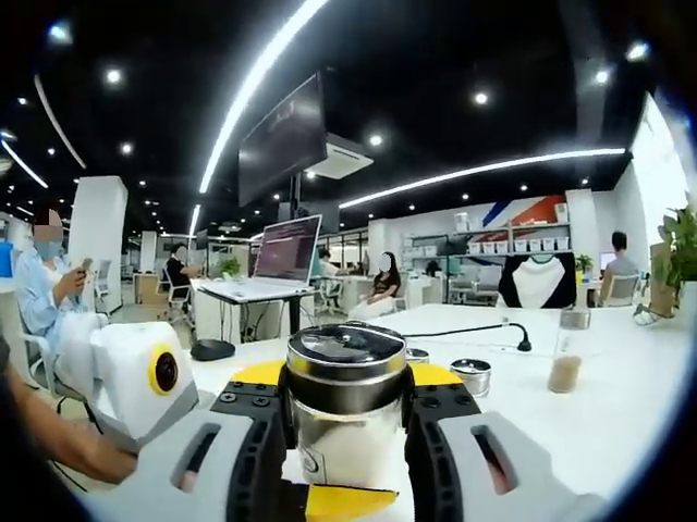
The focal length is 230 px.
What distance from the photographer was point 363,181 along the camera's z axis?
4.486m

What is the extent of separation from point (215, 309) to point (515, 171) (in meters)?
5.237

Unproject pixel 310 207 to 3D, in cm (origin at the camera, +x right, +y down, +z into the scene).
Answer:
(-32.9, -49.3, 205.8)

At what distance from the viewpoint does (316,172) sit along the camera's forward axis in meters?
3.398

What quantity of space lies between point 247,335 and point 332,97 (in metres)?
2.781

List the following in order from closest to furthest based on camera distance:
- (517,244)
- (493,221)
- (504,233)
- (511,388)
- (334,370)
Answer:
(334,370) → (511,388) → (517,244) → (504,233) → (493,221)

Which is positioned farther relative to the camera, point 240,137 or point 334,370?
point 240,137

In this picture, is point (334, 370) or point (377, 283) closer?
point (334, 370)

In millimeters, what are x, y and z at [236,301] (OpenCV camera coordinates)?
(-260, 97, 496)

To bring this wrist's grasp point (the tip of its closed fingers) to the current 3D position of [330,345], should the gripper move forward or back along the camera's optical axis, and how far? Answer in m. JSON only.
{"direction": "back", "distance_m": 0.036}

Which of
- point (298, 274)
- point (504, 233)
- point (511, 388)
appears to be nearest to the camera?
point (511, 388)

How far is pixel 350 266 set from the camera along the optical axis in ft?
19.154

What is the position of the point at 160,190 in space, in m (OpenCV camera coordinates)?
(-4.188, -1.578, 3.739)

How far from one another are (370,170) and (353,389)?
4341mm

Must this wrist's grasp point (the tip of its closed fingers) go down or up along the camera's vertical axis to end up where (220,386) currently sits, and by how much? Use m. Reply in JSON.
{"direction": "down", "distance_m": 0.131}

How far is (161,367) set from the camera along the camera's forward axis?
0.078 meters

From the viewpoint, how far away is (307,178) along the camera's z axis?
4.230m

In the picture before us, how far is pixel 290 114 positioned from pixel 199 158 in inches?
137.30

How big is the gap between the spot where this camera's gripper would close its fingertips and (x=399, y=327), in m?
0.587

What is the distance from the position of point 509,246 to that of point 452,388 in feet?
16.165

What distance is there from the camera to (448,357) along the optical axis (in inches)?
15.89

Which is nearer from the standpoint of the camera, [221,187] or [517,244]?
[517,244]

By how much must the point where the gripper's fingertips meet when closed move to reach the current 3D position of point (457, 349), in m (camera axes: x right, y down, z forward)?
(0.234, 0.141, 0.310)

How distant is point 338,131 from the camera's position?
285.8 cm

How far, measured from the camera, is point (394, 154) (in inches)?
137.28

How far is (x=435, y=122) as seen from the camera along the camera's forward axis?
2.531 meters

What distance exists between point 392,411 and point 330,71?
261.0 centimetres
